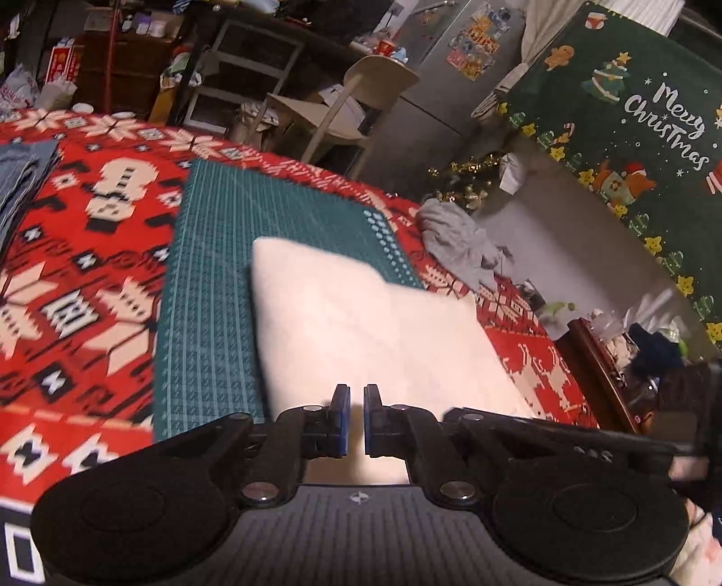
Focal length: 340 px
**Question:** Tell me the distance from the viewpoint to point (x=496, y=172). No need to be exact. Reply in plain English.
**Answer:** I'd say 145cm.

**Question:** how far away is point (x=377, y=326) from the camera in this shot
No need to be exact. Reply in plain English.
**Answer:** It's roughly 27cm from the lens.

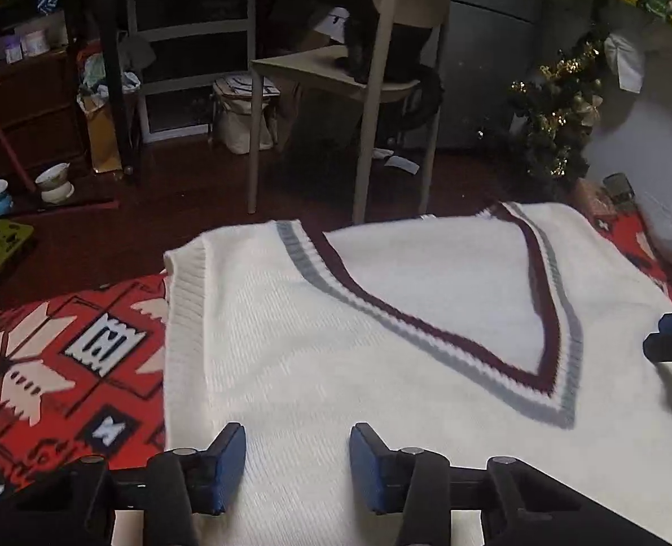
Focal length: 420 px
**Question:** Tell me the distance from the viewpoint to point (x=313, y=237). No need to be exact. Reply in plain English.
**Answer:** I'd say 26cm.

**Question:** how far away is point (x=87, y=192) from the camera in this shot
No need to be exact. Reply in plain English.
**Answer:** It's roughly 119cm from the lens.

